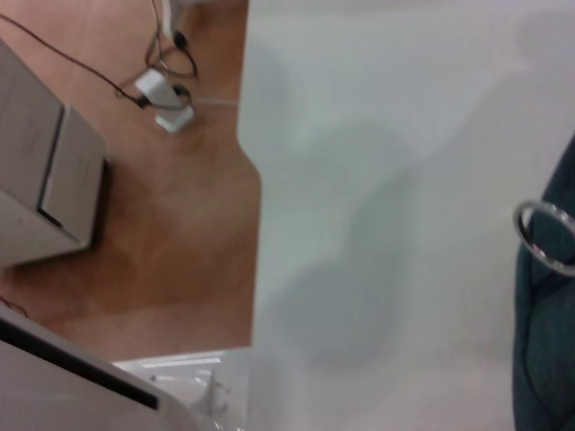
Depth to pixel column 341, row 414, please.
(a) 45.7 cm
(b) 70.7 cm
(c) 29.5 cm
c
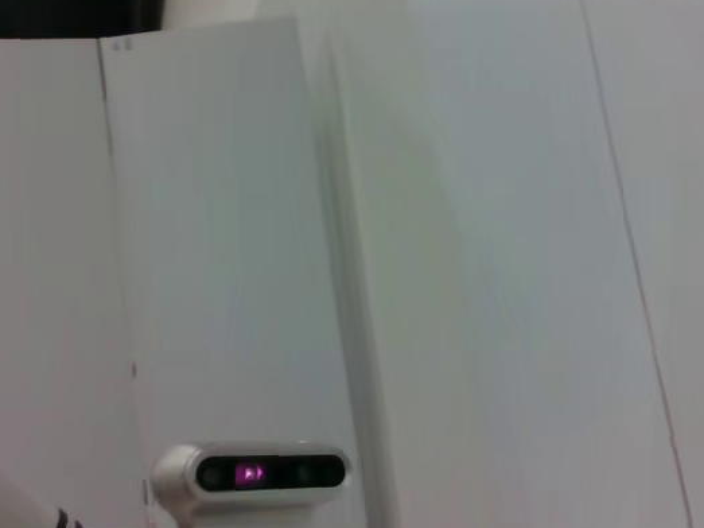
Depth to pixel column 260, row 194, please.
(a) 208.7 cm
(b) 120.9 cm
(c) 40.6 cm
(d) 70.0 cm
b
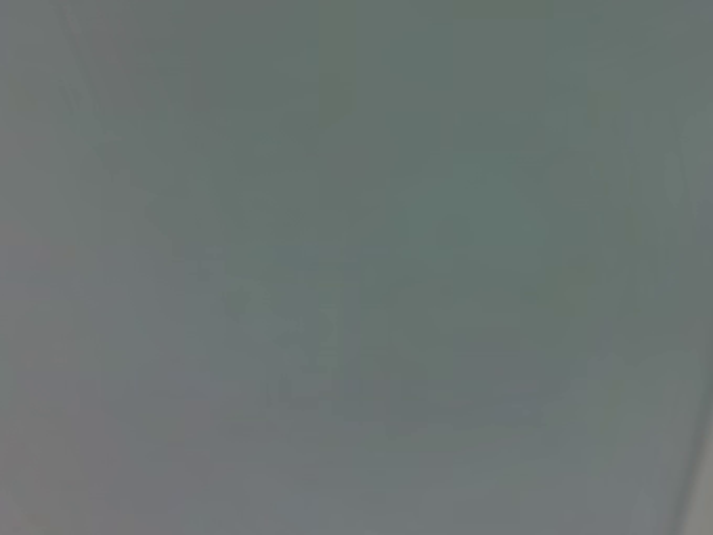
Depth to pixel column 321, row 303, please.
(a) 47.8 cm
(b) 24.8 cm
a
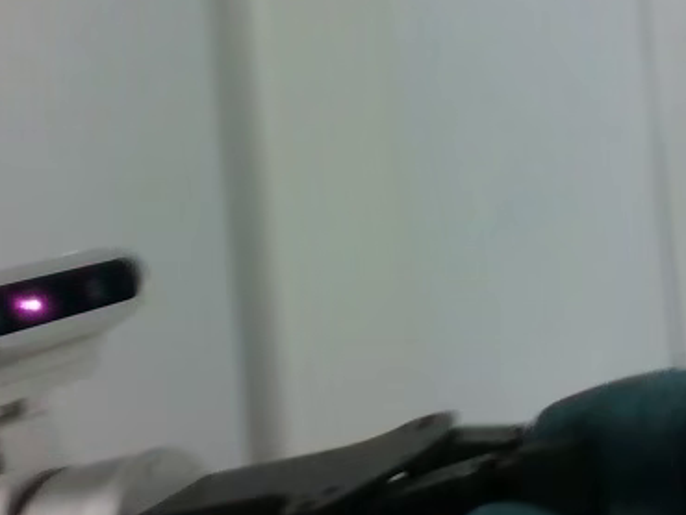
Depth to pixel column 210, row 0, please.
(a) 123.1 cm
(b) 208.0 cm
a
